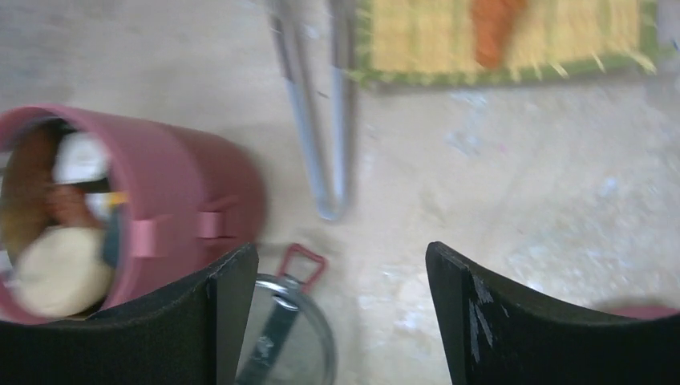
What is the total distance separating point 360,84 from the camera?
1.021 feet

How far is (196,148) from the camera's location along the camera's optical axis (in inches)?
10.14

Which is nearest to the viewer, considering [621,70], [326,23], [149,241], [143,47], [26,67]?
[149,241]

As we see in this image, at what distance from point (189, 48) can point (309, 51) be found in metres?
0.135

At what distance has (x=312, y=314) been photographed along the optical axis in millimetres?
301

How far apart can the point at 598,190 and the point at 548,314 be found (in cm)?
24.5

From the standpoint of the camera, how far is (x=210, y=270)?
11.4 centimetres

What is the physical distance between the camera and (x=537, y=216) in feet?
0.915

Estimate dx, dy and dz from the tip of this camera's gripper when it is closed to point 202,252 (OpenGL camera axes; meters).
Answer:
(-0.100, -0.013, -0.098)

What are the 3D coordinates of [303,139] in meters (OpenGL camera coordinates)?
(-0.041, 0.054, -0.331)

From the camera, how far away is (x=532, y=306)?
8.1cm

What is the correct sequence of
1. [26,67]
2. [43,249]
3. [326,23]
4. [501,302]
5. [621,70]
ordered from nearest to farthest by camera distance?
[501,302]
[43,249]
[621,70]
[326,23]
[26,67]

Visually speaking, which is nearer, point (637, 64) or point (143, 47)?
point (637, 64)

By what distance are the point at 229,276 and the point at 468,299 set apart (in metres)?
0.076

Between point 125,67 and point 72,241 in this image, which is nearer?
point 72,241

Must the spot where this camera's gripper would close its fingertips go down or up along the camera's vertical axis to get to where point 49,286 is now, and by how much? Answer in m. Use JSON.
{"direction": "down", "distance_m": 0.031}

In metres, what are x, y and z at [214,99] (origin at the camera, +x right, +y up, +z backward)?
(-0.135, 0.100, -0.355)

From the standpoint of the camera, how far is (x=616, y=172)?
26.1 centimetres

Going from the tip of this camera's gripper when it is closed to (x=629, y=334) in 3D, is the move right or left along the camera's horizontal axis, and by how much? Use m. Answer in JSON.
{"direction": "right", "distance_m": 0.039}

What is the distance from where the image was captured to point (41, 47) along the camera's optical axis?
0.418 metres

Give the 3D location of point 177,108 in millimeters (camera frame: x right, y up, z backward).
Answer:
(-180, 94, -369)

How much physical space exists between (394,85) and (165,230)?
213mm

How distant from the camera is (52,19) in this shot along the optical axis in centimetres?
41.0

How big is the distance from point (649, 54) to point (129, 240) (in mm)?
345

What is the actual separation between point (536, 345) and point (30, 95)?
58.4cm

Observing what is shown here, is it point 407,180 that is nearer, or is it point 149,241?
point 149,241

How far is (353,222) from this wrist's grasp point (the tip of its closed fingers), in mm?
175
